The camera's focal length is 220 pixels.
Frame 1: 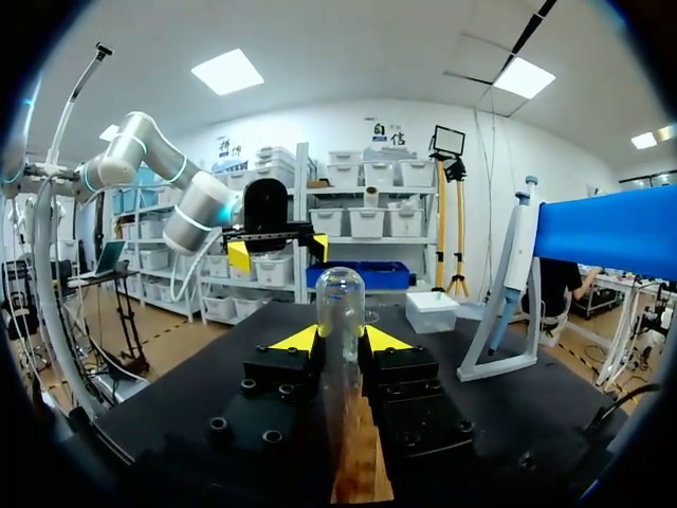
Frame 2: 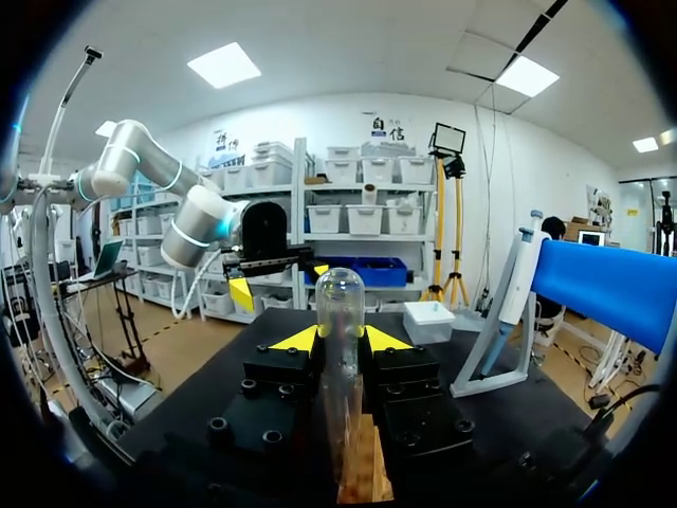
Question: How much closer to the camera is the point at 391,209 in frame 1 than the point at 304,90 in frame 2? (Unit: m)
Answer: 0.38 meters.

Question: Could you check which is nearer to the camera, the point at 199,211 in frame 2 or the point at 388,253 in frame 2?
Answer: The point at 199,211 in frame 2.

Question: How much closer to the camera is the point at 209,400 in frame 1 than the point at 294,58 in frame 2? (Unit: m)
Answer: 1.32 meters.

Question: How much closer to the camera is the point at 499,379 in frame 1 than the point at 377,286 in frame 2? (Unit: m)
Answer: 1.54 meters.

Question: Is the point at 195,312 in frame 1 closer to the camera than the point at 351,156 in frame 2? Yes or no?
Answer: No.

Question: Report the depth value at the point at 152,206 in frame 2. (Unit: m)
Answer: 2.21 meters.

